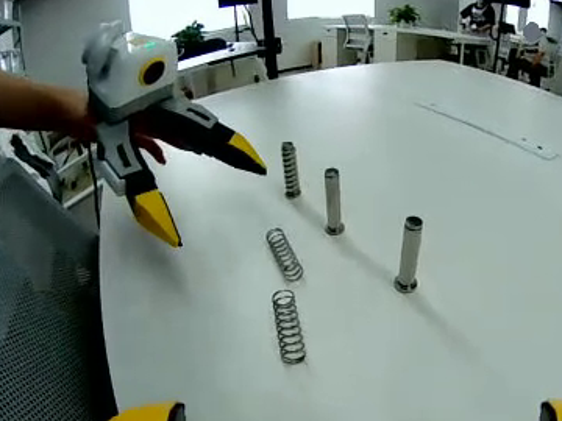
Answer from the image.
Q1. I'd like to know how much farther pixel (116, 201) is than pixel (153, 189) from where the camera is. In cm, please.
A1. That's about 17.5 cm.

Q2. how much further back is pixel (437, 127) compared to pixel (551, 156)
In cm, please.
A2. It's 10.9 cm farther away.

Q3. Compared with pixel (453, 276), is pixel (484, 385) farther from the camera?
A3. no

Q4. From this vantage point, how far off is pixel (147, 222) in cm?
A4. About 23.7 cm from the camera.

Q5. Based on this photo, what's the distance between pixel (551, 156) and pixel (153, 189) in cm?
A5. They're about 51.4 cm apart.

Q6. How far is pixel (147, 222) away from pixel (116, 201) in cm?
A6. They're about 22.3 cm apart.

